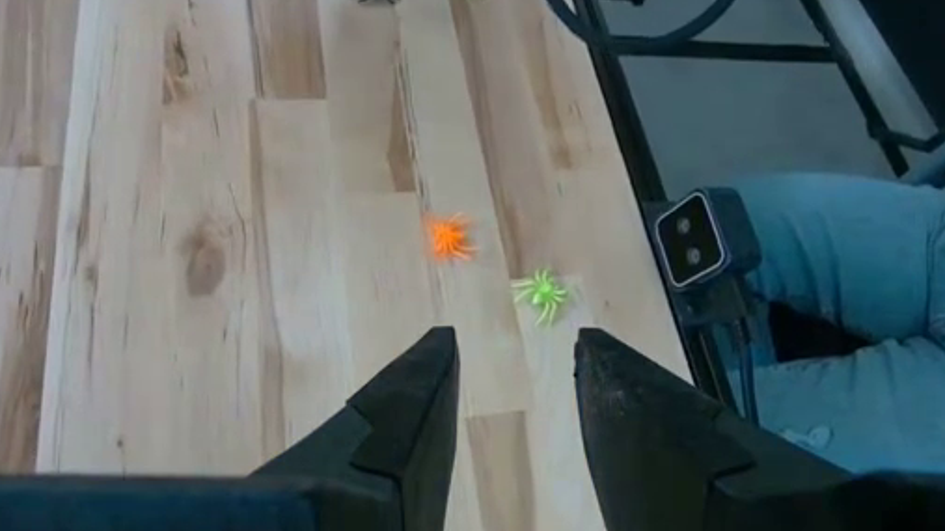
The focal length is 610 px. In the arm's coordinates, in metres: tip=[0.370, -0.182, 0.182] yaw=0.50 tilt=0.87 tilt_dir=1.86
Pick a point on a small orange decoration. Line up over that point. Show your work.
Small orange decoration: at (446, 230)
Going straight down, the gripper lands at: (392, 491)
Offset right in the image ≈ 0.021 m
Offset up in the image ≈ 0.137 m
Image right, in the arm's axes = (cos(yaw), sin(yaw)) = (cos(0.50), sin(0.50)) = (0.878, 0.479)
Image up, in the arm's axes = (-sin(yaw), cos(yaw)) = (-0.479, 0.878)
Move = offset right × image right + offset up × image up = 0.021 × (0.878, 0.479) + 0.137 × (-0.479, 0.878) = (-0.047, 0.130) m
Target = tip + move = (0.370, -0.182) + (-0.047, 0.130) = (0.323, -0.052) m
Distance to move = √((-0.047)² + 0.130²) = 0.138 m
Lined up already (within 0.02 m)? 0.138 ≥ 0.02, so no
